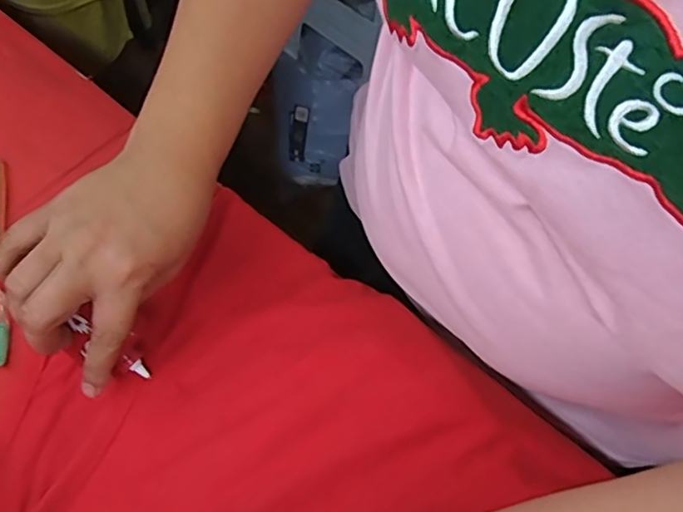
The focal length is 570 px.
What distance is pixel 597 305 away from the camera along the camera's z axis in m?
0.244

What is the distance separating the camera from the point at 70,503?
1.141ft

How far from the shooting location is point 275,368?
1.305 feet

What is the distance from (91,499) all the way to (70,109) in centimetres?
35.0

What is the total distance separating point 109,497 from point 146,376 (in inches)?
3.09

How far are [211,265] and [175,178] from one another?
0.103m

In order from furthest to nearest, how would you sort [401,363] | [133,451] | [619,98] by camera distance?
[401,363], [133,451], [619,98]

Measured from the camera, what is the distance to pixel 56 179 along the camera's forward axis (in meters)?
0.486

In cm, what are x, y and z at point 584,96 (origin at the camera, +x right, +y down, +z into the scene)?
(8.0, -5.3, 19.2)

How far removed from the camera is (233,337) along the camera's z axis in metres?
0.410

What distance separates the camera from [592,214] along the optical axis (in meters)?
0.202

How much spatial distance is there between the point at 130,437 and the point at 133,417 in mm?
13

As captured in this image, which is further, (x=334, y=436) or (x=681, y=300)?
(x=334, y=436)

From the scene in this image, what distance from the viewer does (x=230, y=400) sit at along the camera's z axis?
38.6 cm

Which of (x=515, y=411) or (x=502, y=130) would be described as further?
(x=515, y=411)

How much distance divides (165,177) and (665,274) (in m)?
0.278

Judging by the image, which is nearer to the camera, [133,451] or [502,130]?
[502,130]

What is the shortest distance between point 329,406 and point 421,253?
0.422 feet

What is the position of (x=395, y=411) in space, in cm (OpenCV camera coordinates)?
(3.6, 10.3, 38.0)

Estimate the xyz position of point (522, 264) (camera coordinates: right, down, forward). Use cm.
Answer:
(8.5, 0.4, 27.2)

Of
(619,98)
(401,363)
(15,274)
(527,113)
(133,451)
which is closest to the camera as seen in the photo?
(619,98)

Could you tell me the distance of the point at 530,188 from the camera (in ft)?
0.728

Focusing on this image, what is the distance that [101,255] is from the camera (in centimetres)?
33.4
